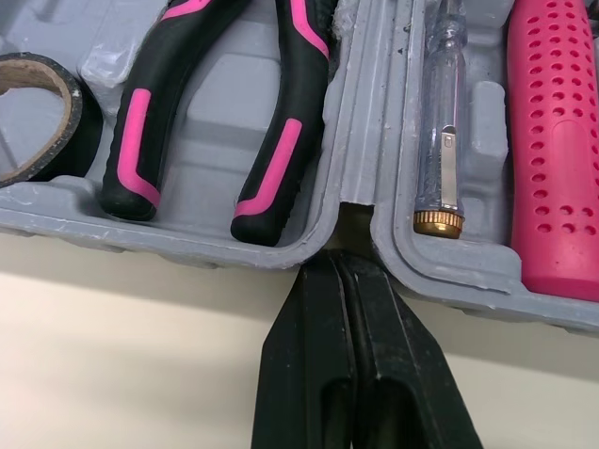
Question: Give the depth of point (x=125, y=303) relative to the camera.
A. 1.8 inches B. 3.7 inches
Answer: B

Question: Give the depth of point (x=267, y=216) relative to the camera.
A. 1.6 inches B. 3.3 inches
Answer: B

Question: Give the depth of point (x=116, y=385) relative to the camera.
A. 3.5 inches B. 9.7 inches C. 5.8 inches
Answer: A

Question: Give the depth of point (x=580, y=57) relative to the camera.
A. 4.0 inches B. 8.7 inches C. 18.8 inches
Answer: A

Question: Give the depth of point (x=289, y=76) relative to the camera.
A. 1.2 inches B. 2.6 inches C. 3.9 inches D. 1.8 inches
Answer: C

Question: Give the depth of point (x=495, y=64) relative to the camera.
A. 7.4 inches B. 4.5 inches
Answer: B

